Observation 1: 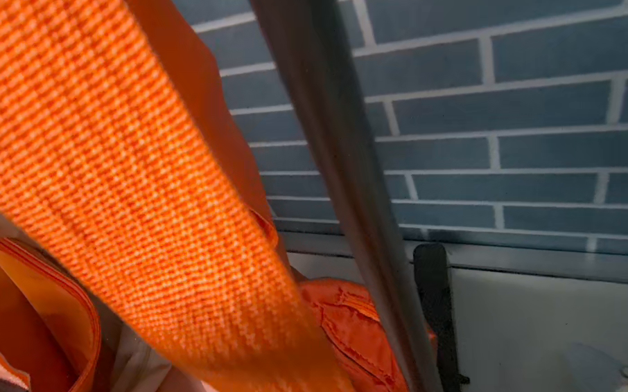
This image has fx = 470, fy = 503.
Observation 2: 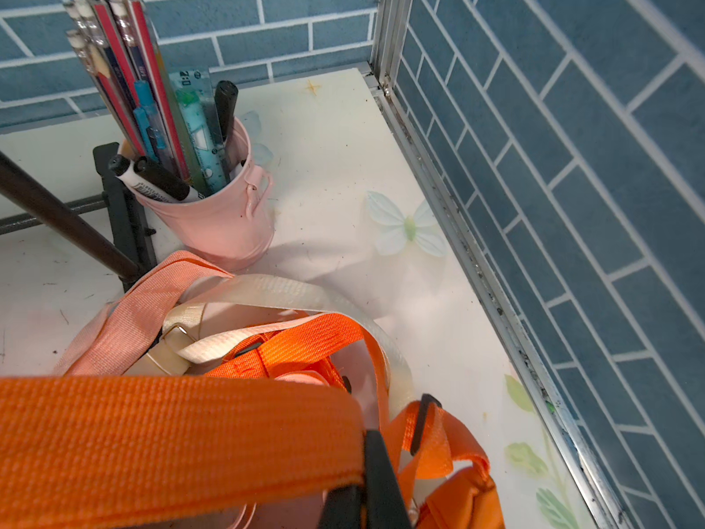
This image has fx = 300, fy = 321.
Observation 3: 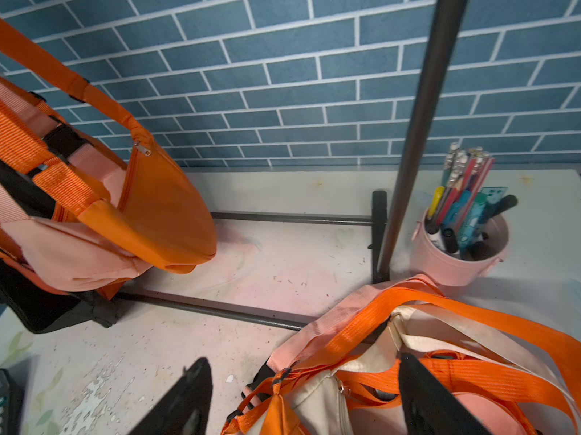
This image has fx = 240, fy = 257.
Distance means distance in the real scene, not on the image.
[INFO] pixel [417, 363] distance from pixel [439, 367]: 28.4 centimeters
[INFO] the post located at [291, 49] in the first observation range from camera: 9.1 centimeters
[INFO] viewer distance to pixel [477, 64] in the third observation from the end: 31.5 centimeters
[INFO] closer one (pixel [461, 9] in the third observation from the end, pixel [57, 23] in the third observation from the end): pixel [57, 23] in the third observation from the end
